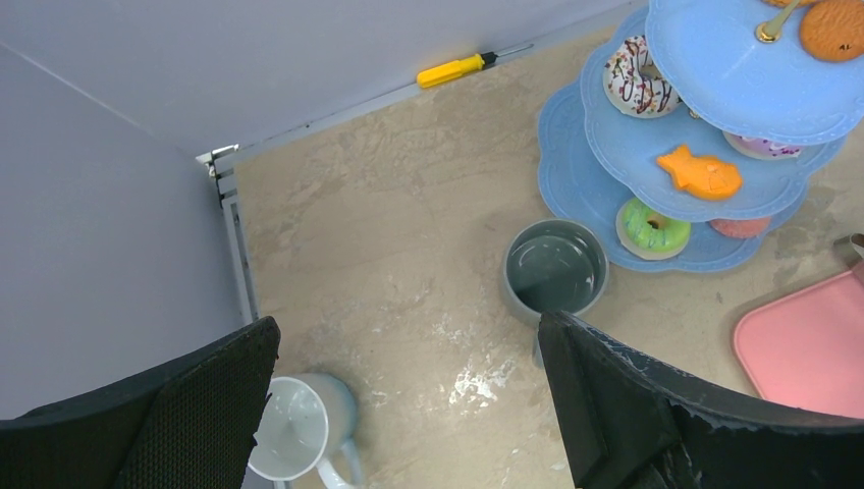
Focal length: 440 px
### Which side of centre, right or left, is the only one the green doughnut is present in?
Right.

### Sliding the pink tray at (x=799, y=336) straight sideways out of the frame, which way is the longer trip, right or left?
Left.

### Suppose a camera move to centre the pink tray at (x=799, y=336) is too large. Which side of centre will the pink tray at (x=799, y=336) end up on, left or right?
Left.

### Would a small move of the gripper to the camera's left take it farther from the green doughnut?
Yes.

